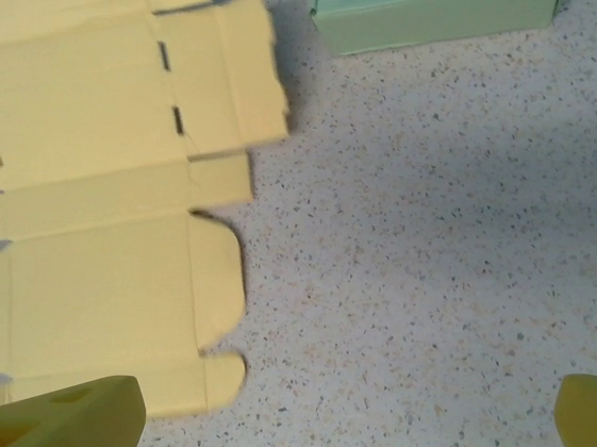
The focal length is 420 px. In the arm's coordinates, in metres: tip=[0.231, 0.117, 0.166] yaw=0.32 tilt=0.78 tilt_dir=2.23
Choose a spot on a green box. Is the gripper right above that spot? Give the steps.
Green box: pixel (360, 16)
Where the gripper would land: (433, 369)
Offset right in the picture ≈ -0.027 m
Offset up in the picture ≈ 0.215 m
Picture right, in the arm's axes = (cos(yaw), sin(yaw)) = (cos(0.32), sin(0.32)) = (0.949, 0.315)
Picture up, in the arm's axes = (-sin(yaw), cos(yaw)) = (-0.315, 0.949)
Move = offset right × picture right + offset up × picture up = -0.027 × (0.949, 0.315) + 0.215 × (-0.315, 0.949) = (-0.093, 0.196) m
Target = tip + move = (0.231, 0.117) + (-0.093, 0.196) = (0.138, 0.313) m
Distance to move = √((-0.093)² + 0.196²) = 0.217 m
Lined up (within 0.02 m)? 0.217 ≥ 0.02, so no
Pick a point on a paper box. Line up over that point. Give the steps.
Paper box: pixel (126, 101)
Where the gripper would land: (433, 369)
Offset right in the picture ≈ -0.200 m
Offset up in the picture ≈ 0.187 m
Picture right, in the arm's axes = (cos(yaw), sin(yaw)) = (cos(0.32), sin(0.32)) = (0.949, 0.315)
Picture up, in the arm's axes = (-sin(yaw), cos(yaw)) = (-0.315, 0.949)
Move = offset right × picture right + offset up × picture up = -0.200 × (0.949, 0.315) + 0.187 × (-0.315, 0.949) = (-0.249, 0.114) m
Target = tip + move = (0.231, 0.117) + (-0.249, 0.114) = (-0.018, 0.231) m
Distance to move = √((-0.249)² + 0.114²) = 0.274 m
Lined up before the move (within 0.02 m)? 0.274 ≥ 0.02, so no
